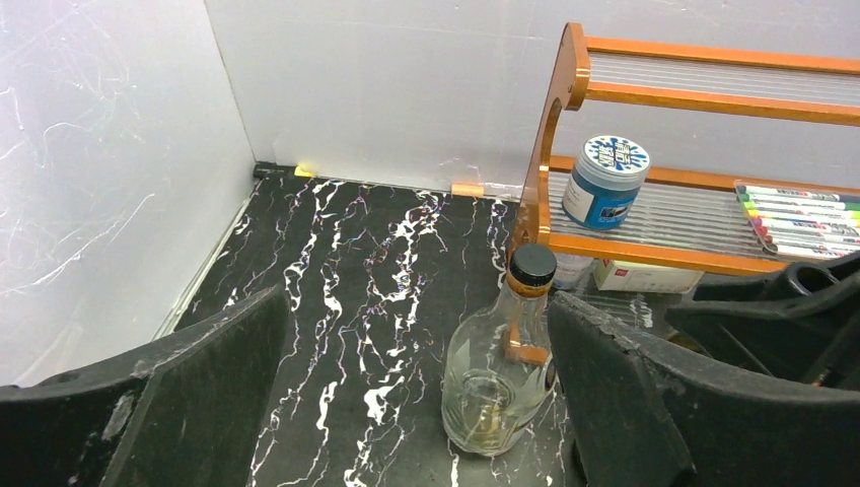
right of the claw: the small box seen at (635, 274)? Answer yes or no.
yes
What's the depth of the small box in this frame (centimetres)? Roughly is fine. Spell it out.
fifty-one centimetres
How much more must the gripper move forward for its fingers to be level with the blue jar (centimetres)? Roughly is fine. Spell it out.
twenty-one centimetres
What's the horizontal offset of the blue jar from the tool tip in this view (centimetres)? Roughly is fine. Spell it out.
seventeen centimetres right
